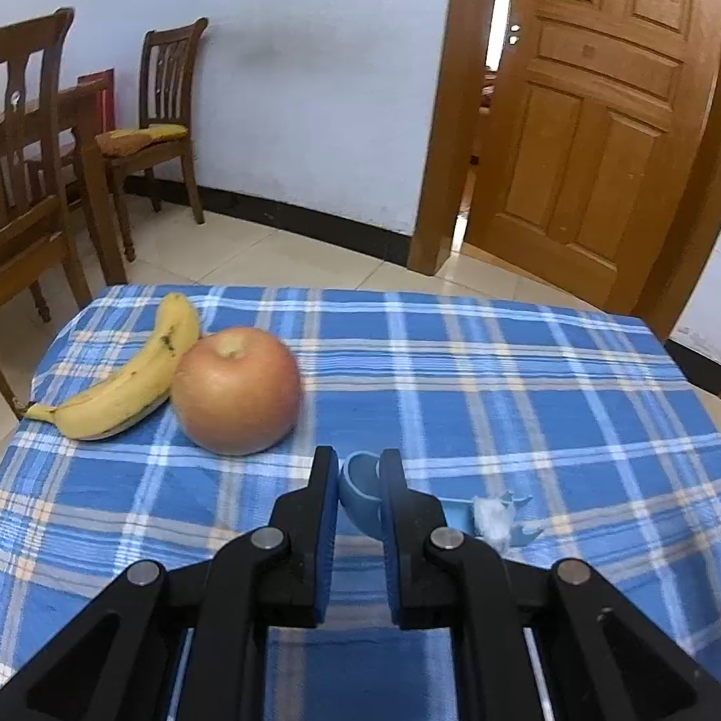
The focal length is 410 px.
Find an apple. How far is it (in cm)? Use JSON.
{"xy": [236, 384], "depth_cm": 18.9}
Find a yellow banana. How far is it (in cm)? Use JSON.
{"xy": [95, 414], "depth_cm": 19.7}
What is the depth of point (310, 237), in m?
1.609
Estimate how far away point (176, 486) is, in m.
0.199
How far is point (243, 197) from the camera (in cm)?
162.7
